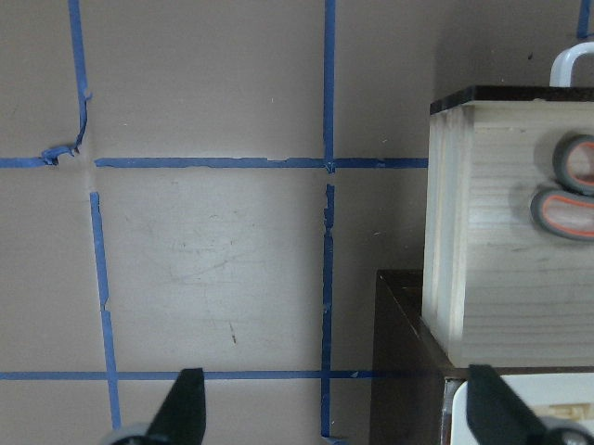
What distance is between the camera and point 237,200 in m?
0.443

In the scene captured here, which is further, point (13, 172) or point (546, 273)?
point (13, 172)

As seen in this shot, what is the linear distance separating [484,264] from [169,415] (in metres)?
0.284

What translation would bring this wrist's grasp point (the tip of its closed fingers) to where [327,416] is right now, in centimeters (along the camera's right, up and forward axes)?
(2.0, -16.6, 33.8)

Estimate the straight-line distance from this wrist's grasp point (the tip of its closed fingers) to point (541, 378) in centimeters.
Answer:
15.1

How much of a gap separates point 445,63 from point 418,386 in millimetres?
299

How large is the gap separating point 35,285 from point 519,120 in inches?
18.94

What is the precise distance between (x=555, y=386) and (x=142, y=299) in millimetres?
384

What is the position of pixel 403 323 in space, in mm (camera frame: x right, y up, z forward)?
(85, -81, 354)

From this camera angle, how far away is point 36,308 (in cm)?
46.4

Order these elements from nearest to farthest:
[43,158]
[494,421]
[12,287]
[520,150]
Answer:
[494,421], [520,150], [43,158], [12,287]

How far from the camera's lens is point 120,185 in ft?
1.435

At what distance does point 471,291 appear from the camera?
33.8 centimetres

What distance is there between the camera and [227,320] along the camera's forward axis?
47.0 centimetres

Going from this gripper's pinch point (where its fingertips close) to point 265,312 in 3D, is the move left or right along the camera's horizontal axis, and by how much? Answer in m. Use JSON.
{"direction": "left", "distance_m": 0.049}

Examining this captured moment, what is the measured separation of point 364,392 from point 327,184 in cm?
24.3

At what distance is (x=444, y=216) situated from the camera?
0.997ft

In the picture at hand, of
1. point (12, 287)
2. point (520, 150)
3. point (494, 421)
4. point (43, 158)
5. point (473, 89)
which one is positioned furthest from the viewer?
point (12, 287)

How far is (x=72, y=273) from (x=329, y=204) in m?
0.281

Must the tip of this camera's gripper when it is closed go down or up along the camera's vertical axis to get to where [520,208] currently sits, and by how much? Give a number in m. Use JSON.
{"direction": "up", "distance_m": 0.070}

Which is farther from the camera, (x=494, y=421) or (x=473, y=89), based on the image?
(x=473, y=89)

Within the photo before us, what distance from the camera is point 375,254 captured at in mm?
457

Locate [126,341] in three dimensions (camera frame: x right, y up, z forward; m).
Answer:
(-0.190, -0.130, 0.474)

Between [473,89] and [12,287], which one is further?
[12,287]

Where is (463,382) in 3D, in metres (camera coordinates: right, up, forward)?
(0.097, -0.093, 0.253)

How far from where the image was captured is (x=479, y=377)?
5.32 inches

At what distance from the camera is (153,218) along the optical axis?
17.52 inches
